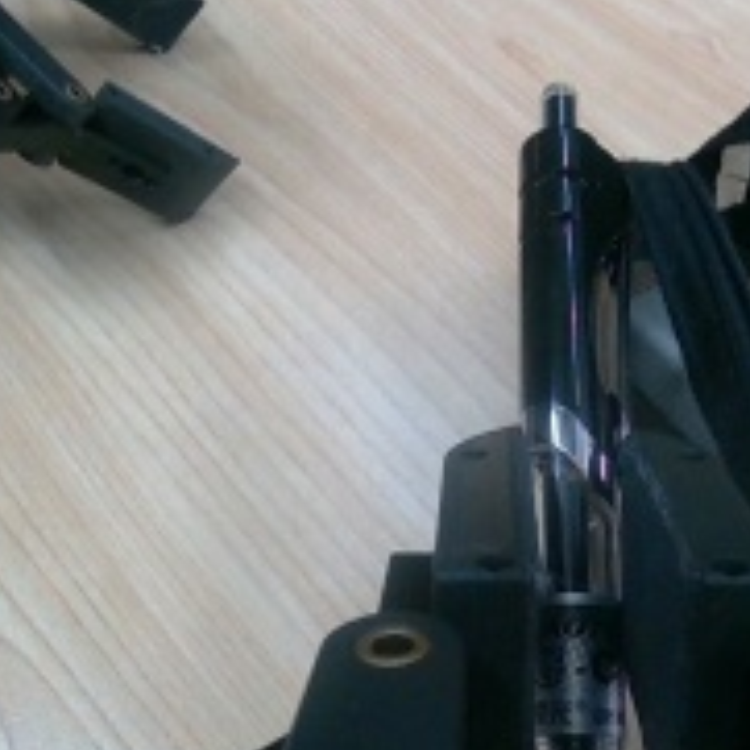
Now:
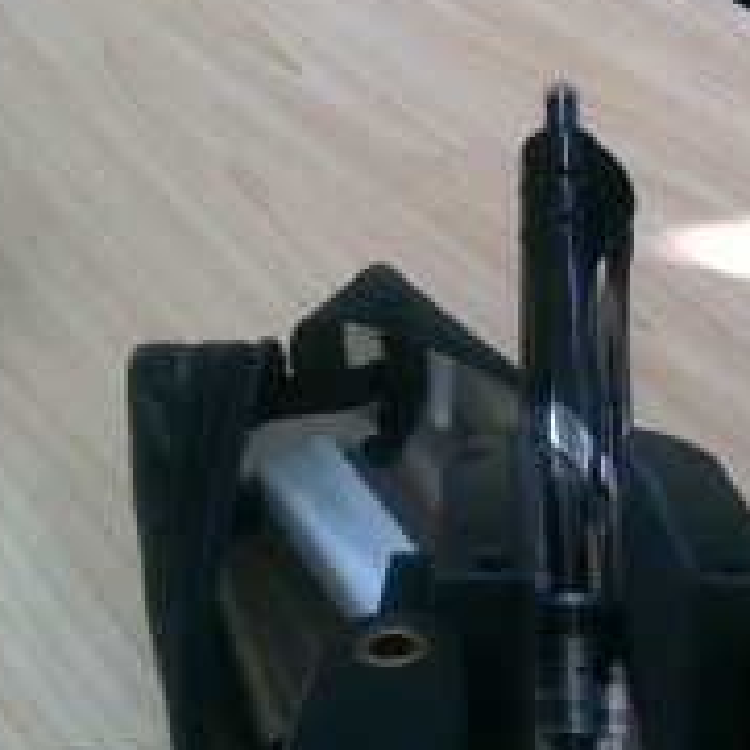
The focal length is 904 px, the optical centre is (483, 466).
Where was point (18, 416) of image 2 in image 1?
[343, 261]
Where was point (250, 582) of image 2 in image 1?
hidden
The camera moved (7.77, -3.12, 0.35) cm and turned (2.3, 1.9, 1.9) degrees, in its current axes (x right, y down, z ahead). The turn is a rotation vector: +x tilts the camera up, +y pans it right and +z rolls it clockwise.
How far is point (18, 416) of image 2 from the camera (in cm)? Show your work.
Same point in image 1: (343, 261)
Lens distortion: small
Without the rotation = (343, 261) rotated by (-2.3, -1.9, -1.9) degrees = (307, 303)
Shift in x = 307 − 18 = 289 px
Pixels from centre = 307 − 483 = -176 px
Depth = (focal length × move right − pixels from centre × move ahead) / shift = (904 × 7.77 − (-176) × 0.35) / 289 = (7024.08 − (-61.6)) / 289 = 7085.68 / 289 = 24.5 cm
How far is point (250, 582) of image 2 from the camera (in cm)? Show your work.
Same point in image 1: hidden, so can't triangulate
Depth by eye ≈ 21.7 cm
